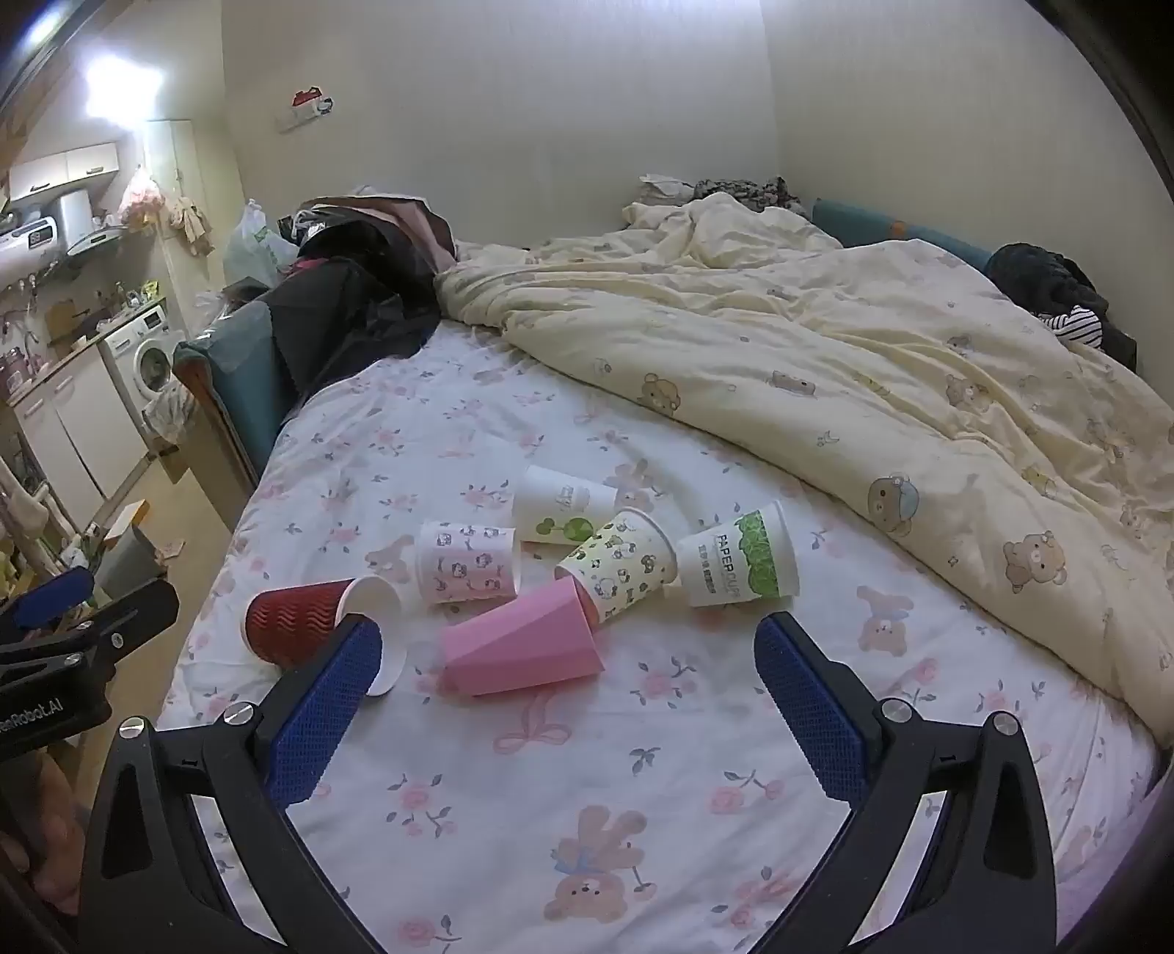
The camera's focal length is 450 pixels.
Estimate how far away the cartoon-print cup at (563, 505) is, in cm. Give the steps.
Actual size ~ 5.7 cm
Opposite edges: (554, 542), (572, 476)
Apparent size = sqrt((572 - 554)**2 + (542 - 476)**2) = 68 px
Distance from the camera = focal length * actual size / apparent size = 450 * 5.7 / 68 = 37.7 cm
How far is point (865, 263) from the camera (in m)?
0.633
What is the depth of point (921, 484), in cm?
29.8
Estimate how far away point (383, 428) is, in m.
0.572
